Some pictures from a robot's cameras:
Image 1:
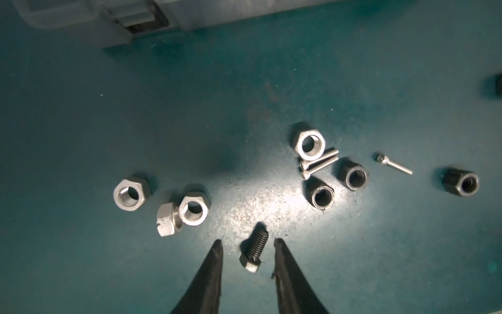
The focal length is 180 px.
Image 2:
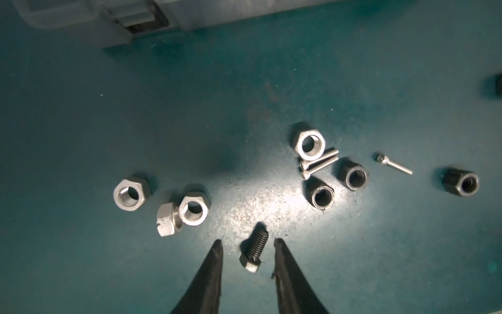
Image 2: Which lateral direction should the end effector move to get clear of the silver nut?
Right
